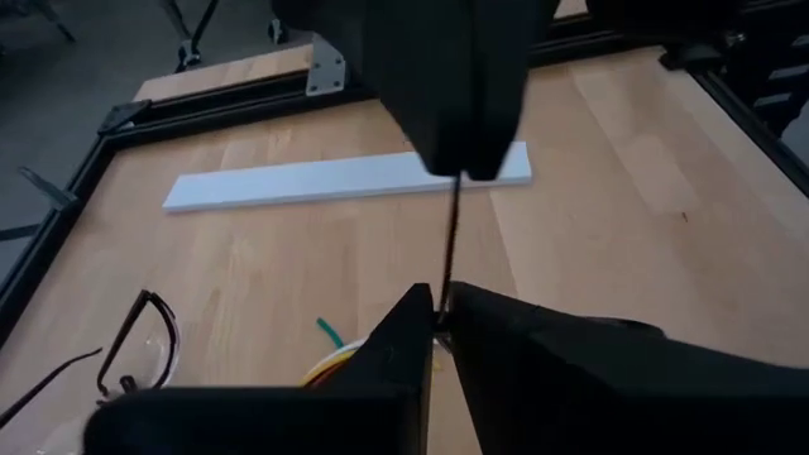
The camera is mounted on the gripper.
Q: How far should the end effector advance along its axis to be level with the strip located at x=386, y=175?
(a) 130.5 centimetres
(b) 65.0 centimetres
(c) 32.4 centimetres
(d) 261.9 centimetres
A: (c)
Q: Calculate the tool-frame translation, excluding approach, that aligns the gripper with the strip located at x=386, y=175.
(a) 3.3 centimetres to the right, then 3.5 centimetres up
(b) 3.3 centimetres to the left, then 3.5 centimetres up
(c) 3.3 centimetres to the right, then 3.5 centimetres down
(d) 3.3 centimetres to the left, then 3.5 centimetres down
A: (d)
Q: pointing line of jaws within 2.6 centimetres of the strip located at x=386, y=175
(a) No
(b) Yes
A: (a)
